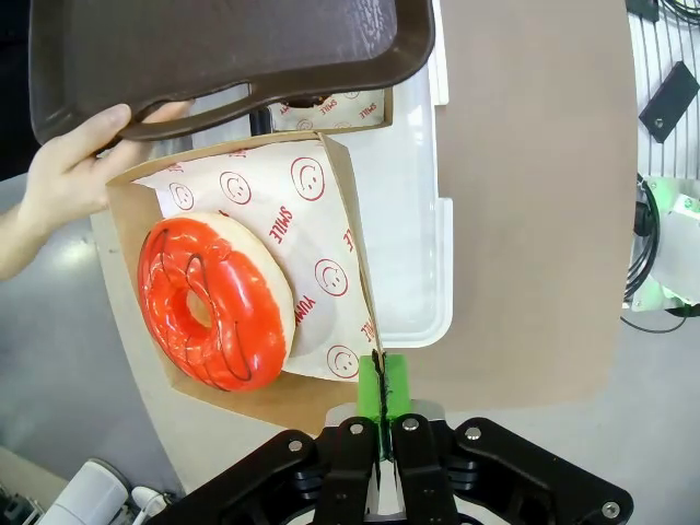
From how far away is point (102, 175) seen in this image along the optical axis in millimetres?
217

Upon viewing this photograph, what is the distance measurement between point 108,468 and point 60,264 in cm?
158.5

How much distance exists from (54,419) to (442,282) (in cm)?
304.9

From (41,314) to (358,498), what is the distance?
251.1 cm

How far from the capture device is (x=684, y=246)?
44.8cm

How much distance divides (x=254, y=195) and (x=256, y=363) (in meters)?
0.073

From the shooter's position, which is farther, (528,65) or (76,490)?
(76,490)

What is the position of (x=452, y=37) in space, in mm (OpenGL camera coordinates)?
(112, 248, -369)

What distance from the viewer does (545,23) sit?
346 millimetres

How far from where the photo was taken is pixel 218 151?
161 mm

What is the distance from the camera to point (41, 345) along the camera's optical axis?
1907 millimetres

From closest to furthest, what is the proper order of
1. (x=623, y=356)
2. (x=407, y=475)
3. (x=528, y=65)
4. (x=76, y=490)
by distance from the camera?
1. (x=407, y=475)
2. (x=528, y=65)
3. (x=623, y=356)
4. (x=76, y=490)

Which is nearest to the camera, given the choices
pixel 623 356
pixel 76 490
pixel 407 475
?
pixel 407 475

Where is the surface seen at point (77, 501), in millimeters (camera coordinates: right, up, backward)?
(-1796, -1548, -1837)

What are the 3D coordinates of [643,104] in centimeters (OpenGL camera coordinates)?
(47.5, 26.2, -47.2)

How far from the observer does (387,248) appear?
45.2 cm

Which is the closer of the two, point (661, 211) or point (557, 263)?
point (557, 263)

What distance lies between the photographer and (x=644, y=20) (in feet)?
1.372

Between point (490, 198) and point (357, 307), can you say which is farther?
point (490, 198)

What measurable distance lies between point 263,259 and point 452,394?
443 mm

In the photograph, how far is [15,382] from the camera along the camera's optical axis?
84.01 inches

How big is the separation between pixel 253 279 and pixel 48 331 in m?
2.456

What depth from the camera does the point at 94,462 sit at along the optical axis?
2.196m
